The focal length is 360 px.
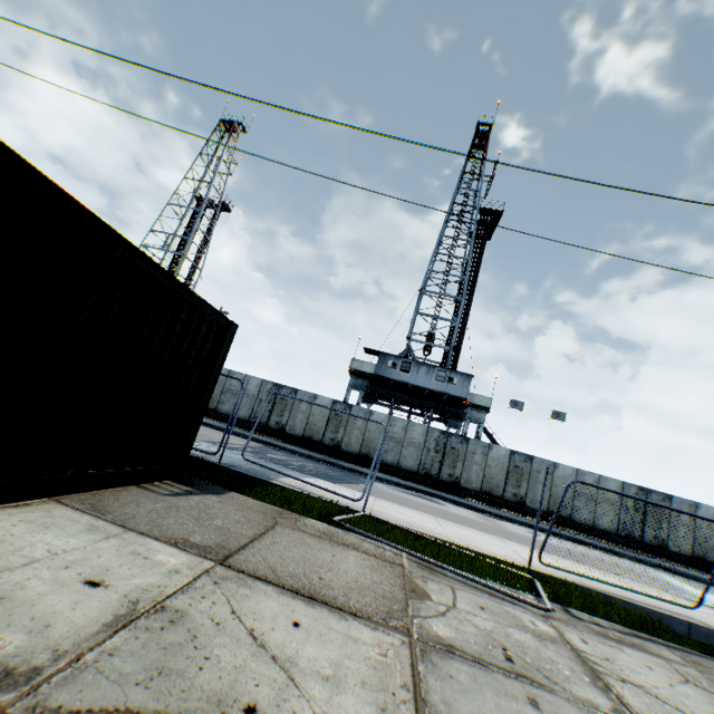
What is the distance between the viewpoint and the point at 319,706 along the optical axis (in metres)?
2.17

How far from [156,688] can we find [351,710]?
1162 millimetres

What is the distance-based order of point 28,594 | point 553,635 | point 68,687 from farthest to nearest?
point 553,635
point 28,594
point 68,687

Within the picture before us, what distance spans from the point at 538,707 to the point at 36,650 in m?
3.50

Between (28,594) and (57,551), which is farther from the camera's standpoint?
(57,551)

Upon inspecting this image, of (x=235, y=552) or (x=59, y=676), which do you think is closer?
(x=59, y=676)

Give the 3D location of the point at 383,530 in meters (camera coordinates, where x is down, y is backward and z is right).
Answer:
(3.44, -7.08, 0.52)

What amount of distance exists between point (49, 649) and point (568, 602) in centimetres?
721

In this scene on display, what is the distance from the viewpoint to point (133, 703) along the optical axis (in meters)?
1.83

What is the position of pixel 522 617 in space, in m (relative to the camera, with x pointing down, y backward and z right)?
(3.39, -4.64, 2.16)

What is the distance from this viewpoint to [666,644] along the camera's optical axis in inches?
209

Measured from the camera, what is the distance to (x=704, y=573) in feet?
59.6

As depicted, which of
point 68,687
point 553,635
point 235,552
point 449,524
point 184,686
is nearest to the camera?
point 68,687

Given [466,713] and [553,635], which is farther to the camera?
[553,635]

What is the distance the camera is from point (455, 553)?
658cm

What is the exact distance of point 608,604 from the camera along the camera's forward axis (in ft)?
21.3

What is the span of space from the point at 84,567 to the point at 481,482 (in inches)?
822

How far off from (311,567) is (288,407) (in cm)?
1899

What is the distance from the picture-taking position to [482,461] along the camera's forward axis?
20.9 meters

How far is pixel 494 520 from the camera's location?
634 inches

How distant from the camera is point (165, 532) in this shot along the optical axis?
3986 mm

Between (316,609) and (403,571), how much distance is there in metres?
2.13

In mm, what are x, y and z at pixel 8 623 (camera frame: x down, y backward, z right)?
(1566, -2102, -2052)
